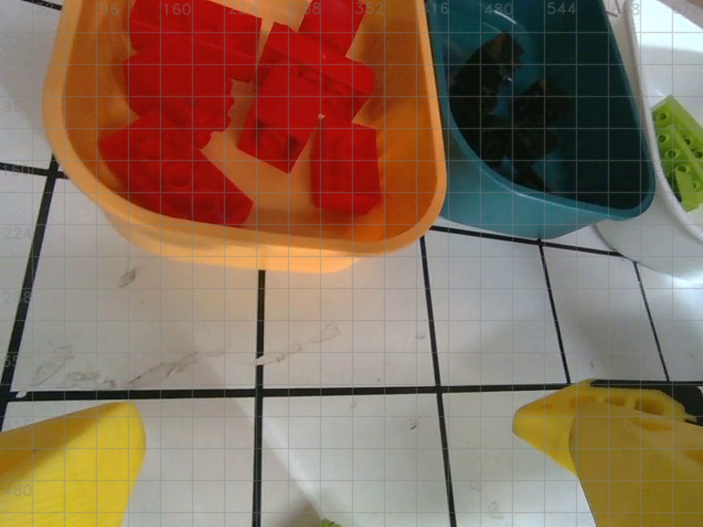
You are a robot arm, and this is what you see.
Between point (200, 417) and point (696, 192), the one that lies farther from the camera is point (696, 192).
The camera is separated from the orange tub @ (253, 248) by 167 mm.
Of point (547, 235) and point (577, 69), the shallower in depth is point (547, 235).
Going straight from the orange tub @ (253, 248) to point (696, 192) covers 398 mm.
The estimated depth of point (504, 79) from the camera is 288 mm.
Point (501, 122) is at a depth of 293 mm.
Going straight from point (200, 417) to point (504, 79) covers 273 mm.
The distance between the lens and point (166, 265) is 207 mm.
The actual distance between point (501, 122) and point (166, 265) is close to 230 mm.
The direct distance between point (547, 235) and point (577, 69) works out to 148 mm.
